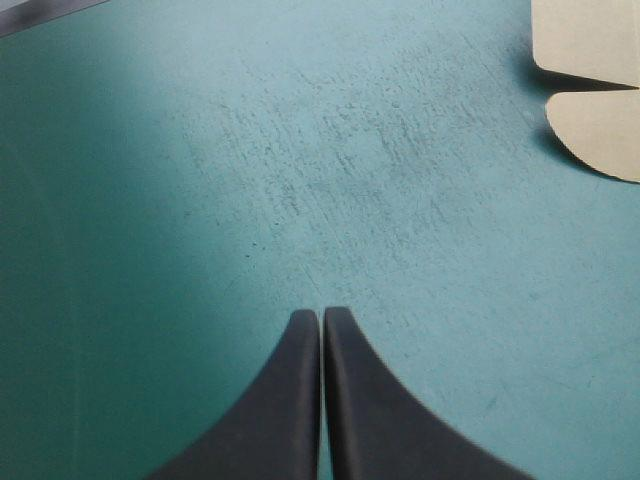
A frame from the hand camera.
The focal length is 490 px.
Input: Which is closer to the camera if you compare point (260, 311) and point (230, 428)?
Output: point (230, 428)
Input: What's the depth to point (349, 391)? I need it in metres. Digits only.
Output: 0.081
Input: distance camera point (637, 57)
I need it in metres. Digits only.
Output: 0.478
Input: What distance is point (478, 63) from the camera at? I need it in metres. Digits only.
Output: 0.565
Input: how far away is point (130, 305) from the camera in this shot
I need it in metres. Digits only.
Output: 0.450
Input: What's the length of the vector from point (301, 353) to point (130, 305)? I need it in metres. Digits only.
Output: 0.397
